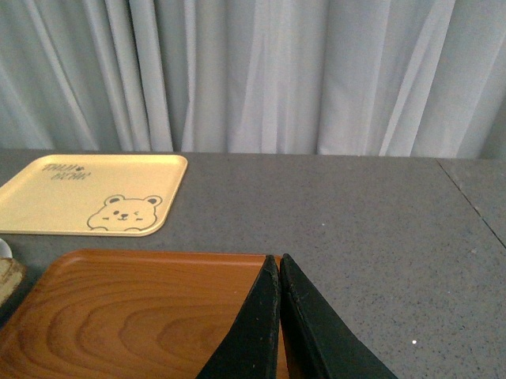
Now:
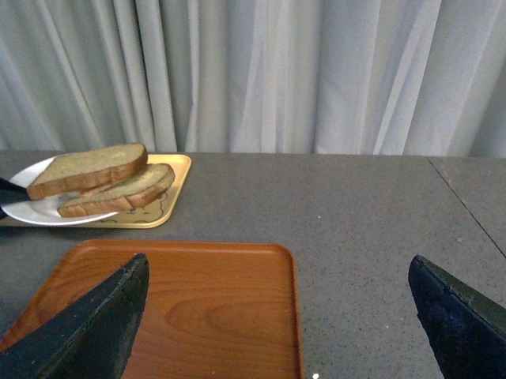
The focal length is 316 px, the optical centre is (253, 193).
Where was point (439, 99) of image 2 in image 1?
[450, 99]
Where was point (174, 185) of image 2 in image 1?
[169, 189]
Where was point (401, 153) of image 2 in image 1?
[408, 154]
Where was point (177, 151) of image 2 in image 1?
[173, 151]
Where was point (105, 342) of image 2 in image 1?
on the gripper
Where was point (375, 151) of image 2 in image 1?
[381, 153]
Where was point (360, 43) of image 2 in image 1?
[368, 39]
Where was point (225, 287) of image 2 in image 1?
[222, 303]
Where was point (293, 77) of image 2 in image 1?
[296, 74]
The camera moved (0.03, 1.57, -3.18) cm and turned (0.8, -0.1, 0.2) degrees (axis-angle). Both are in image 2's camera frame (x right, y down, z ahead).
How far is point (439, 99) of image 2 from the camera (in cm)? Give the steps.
Same point in image 1: (450, 99)
Lens distortion: small
Without the rotation = (450, 99) rotated by (-0.8, 0.1, -0.2) degrees = (450, 103)
Disparity in x = 450 - 439 = 11 px
Pixels from centre = 450 - 253 = 197 px
Depth = (focal length * move right - pixels from centre * move ahead) / disparity = (316 * 0.03 - 197 * (-3.18)) / 11 = (9.48 - (-626.46)) / 11 = 635.94 / 11 = 57.8 cm
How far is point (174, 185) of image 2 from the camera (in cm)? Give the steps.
Same point in image 1: (169, 189)
Lens distortion: small
Without the rotation = (169, 189) rotated by (-0.8, 0.1, -0.2) degrees = (170, 194)
Disparity in y = 194 - 185 = 9 px, too small to triangulate
Depth by eye: about 58.3 cm
